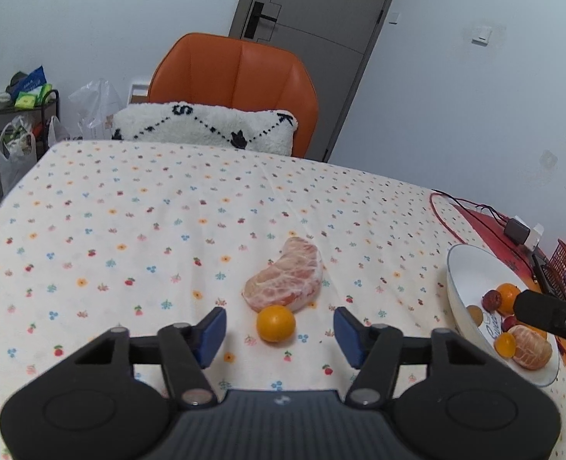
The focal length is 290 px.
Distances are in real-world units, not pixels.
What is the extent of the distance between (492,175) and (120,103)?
5.866 feet

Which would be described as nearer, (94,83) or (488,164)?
(488,164)

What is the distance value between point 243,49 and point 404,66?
3.404 ft

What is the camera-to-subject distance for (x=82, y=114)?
3.776 feet

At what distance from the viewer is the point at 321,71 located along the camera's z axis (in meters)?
1.611

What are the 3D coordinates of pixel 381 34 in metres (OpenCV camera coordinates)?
(0.628, -1.268, 1.452)

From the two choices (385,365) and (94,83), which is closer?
(385,365)

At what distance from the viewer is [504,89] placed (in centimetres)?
75.0

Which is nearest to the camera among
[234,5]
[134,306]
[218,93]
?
[134,306]

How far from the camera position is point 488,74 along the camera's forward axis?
0.810 meters

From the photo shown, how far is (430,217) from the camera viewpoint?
43.7 cm

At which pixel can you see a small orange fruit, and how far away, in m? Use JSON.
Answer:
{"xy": [276, 323], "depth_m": 0.172}

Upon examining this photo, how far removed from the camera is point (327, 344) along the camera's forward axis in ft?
0.624

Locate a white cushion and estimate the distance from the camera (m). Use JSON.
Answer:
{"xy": [204, 128], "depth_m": 0.628}

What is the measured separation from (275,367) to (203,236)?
0.129 m

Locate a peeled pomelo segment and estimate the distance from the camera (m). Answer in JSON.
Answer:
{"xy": [286, 281], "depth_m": 0.204}

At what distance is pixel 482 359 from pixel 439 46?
153.0cm

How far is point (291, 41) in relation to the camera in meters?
1.442

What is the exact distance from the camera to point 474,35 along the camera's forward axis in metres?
0.828

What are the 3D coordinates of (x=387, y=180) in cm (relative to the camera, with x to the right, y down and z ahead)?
(19.5, -9.5, 50.8)

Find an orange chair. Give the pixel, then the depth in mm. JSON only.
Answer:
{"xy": [235, 84], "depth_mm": 744}
